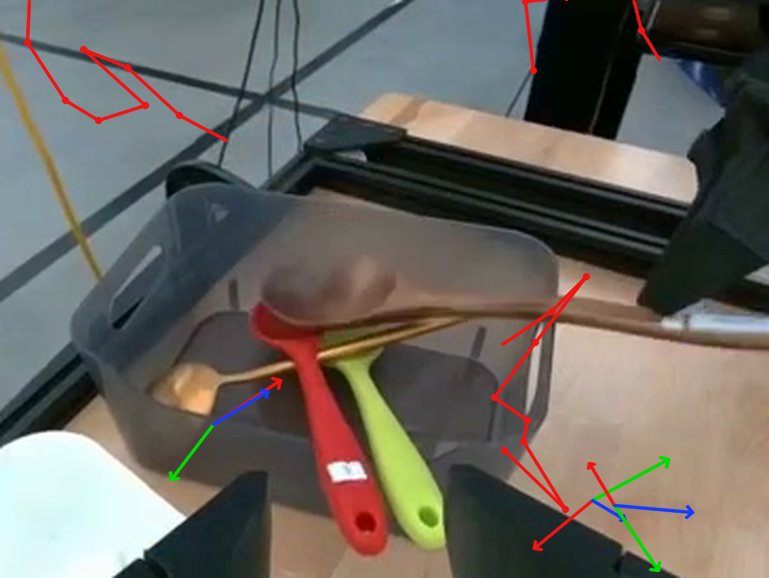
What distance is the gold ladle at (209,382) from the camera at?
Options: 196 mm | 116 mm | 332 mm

332 mm

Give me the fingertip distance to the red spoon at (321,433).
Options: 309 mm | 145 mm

145 mm

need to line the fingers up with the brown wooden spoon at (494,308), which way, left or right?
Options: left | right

right

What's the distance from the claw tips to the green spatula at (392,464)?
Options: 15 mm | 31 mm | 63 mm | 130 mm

130 mm

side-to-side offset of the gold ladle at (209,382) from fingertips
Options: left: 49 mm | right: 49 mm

left: 49 mm

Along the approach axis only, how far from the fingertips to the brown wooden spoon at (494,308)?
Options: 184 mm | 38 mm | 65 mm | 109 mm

184 mm

